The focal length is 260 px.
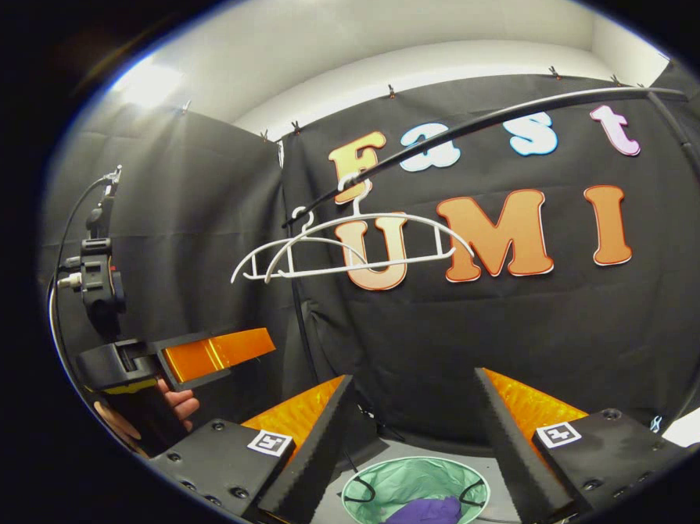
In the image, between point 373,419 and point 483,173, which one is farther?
point 373,419

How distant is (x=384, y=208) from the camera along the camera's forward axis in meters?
0.959

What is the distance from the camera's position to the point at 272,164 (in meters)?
1.374

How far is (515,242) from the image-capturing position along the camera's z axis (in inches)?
26.15

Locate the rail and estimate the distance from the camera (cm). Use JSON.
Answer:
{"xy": [482, 123], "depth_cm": 22.7}

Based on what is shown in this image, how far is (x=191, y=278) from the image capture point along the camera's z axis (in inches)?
33.84

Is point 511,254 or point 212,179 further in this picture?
point 212,179

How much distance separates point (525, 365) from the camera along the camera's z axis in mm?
623

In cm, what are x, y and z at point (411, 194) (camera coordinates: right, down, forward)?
(22.4, -29.1, 89.4)

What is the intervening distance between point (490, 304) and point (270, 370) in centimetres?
97.1

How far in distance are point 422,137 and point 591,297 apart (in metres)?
0.942

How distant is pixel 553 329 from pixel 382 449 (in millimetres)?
1012

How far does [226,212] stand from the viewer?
41.81 inches

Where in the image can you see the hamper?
(415, 482)

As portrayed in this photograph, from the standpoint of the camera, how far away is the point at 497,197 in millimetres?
702

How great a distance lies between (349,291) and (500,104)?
1130mm

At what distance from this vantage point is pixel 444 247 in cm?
80.5

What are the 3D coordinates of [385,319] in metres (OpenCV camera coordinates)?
(0.134, 0.251, 0.940)

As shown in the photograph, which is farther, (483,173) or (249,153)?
(249,153)
